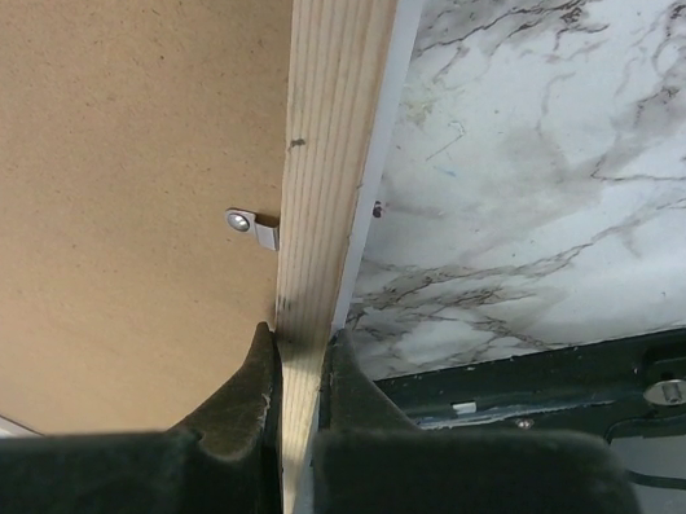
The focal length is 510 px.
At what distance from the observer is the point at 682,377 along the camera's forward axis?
291 mm

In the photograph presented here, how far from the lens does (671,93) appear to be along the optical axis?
173 mm

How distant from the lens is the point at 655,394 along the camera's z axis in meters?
0.309

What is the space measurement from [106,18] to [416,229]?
0.513ft

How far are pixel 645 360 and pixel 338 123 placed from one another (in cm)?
27.3

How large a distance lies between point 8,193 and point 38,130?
0.032 metres

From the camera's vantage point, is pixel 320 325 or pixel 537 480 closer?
pixel 537 480

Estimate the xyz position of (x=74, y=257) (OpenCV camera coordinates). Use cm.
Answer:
(-8.8, 0.0, 16.5)

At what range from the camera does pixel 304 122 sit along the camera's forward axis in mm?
101

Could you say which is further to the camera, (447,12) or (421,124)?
(421,124)

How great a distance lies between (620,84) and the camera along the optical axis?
0.173m

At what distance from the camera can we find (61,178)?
0.144 m

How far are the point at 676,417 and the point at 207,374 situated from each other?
309mm

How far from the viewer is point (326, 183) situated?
0.105 meters

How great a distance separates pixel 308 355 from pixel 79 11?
9.7 centimetres

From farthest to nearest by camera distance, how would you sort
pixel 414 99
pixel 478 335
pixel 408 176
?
pixel 478 335
pixel 408 176
pixel 414 99

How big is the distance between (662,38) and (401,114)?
0.280 ft

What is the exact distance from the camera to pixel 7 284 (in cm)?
18.6

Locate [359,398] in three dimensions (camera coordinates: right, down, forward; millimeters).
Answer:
(3, 25, 89)

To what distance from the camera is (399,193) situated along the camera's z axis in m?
0.220

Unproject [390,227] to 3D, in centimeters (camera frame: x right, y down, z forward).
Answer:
(2.2, -1.4, 23.5)

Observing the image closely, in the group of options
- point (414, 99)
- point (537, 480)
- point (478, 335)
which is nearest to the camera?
point (537, 480)

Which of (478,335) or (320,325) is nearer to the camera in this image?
(320,325)
